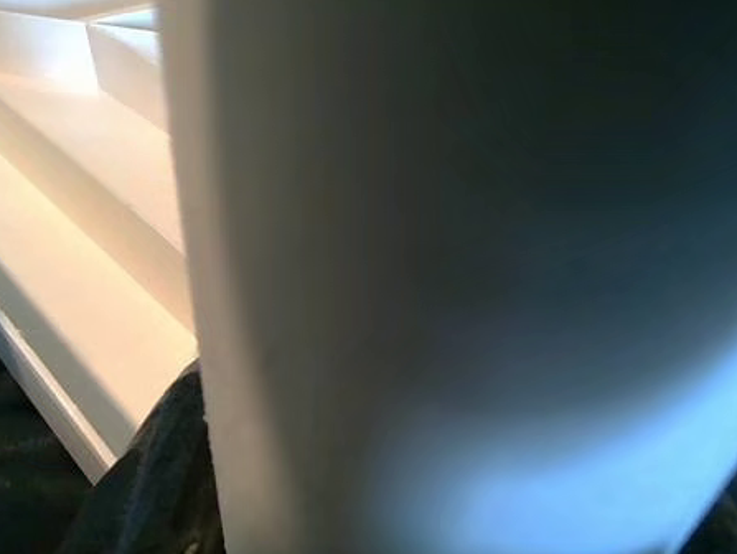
> In this picture, how far from the camera is the spot at (533, 464)? Measure in m.
0.059
> In this picture, how far from the camera is the spot at (642, 17)? Measure in m.
0.044
> In this picture, how far from the camera is the spot at (208, 538)? Measure in m.
0.060
> In this picture, how far from the camera is the spot at (48, 310)? Measure in m.
0.162
